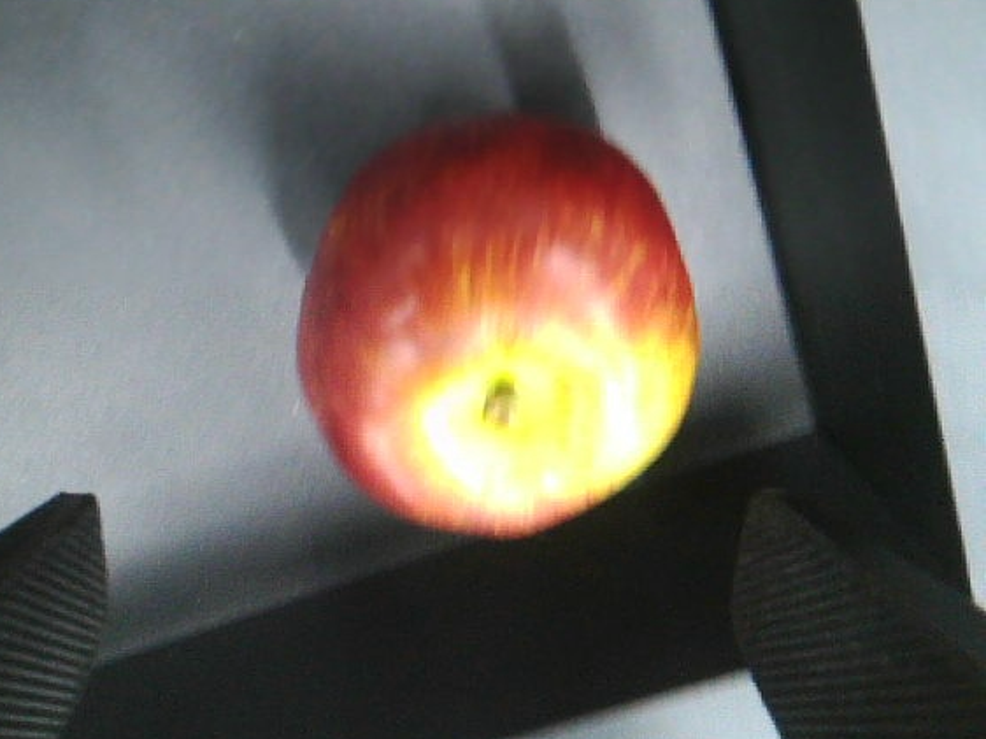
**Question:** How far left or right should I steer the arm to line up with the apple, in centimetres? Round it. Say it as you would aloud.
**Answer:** Right: one centimetre

